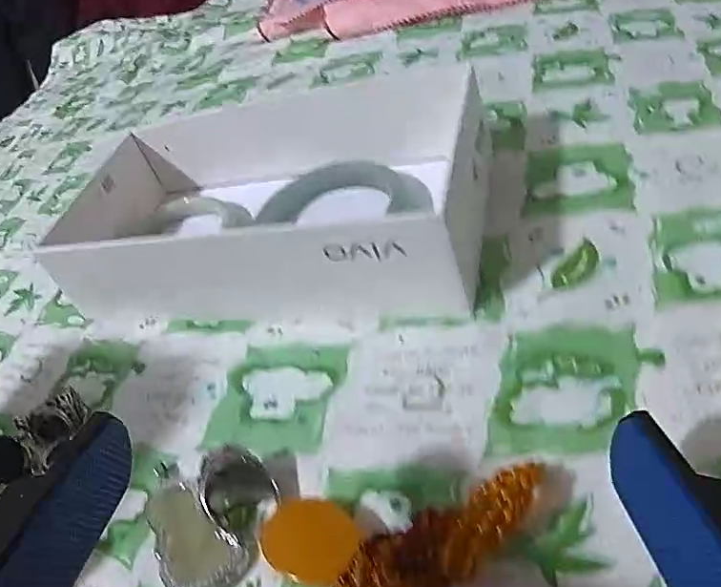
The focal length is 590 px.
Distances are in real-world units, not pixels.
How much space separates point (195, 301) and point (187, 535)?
3.69 inches

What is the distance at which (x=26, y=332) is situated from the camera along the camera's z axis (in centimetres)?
26.8

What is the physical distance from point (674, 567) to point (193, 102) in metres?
0.413

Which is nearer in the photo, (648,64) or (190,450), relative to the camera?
(190,450)

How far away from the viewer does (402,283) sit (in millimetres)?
185

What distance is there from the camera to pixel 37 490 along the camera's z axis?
0.077 metres

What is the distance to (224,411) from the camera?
19.4 centimetres

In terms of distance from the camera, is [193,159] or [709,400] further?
[193,159]

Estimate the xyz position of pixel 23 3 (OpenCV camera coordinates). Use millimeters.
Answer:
(-566, -471, 771)

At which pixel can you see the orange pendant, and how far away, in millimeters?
(311, 536), 144 millimeters

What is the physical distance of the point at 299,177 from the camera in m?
0.280

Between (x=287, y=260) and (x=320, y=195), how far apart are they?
75 mm

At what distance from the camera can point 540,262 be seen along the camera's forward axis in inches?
7.64

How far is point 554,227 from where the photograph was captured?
0.665ft

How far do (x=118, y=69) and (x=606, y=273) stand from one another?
555mm

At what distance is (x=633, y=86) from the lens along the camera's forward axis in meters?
0.248

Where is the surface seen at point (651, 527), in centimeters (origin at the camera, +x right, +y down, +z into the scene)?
(5.0, 4.1, 8.7)

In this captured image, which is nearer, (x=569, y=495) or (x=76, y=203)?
(x=569, y=495)
